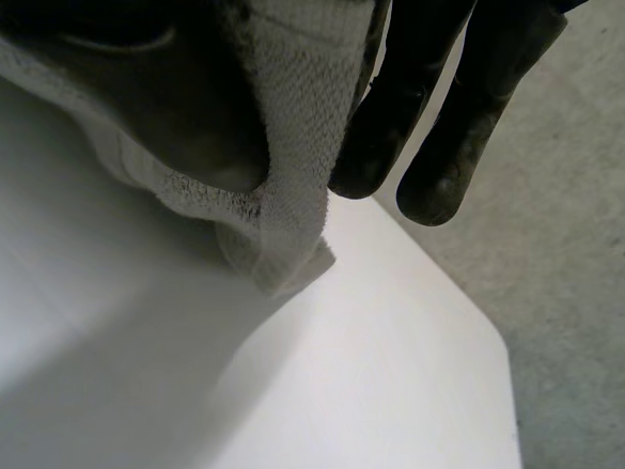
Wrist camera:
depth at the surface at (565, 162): 589 mm
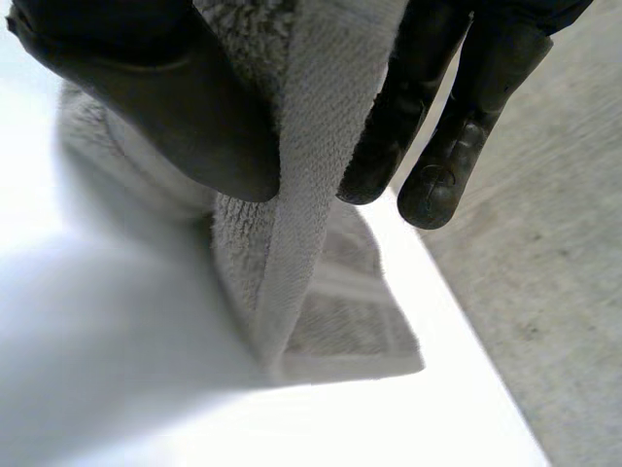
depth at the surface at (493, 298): 586 mm
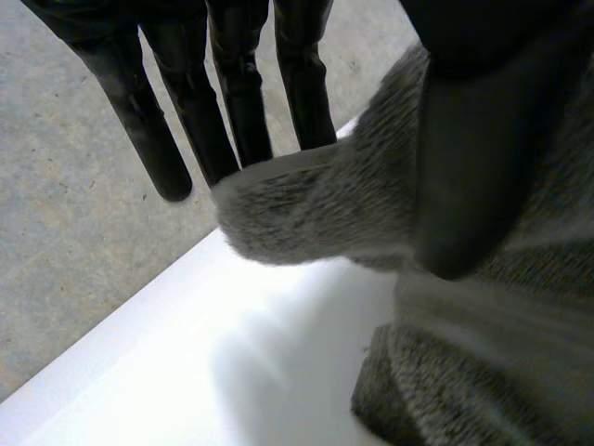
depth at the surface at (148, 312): 418 mm
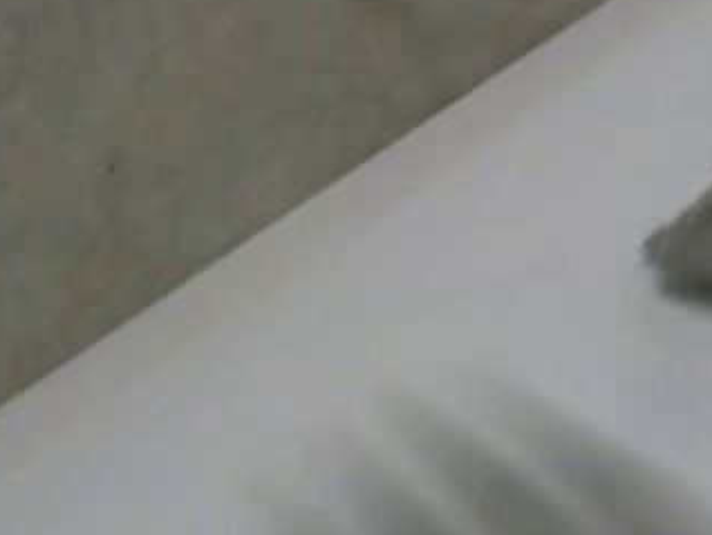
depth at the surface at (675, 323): 258 mm
